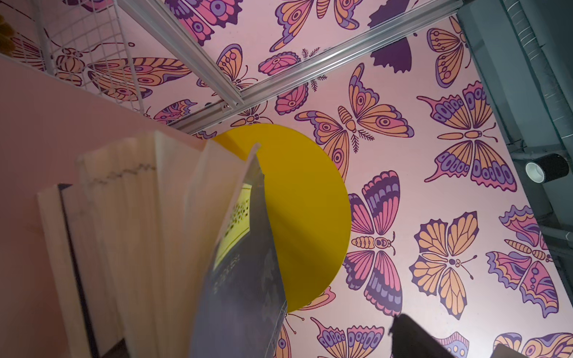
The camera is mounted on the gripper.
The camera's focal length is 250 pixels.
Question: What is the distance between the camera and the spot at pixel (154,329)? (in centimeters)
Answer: 7.3 cm

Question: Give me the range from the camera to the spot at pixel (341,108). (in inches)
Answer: 23.9 in

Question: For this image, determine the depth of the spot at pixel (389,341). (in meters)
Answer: 0.568 m

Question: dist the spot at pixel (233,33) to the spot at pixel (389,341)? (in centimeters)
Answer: 69.0 cm

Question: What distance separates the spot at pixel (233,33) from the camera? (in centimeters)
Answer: 43.0 cm

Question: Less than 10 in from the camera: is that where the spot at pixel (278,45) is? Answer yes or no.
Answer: no

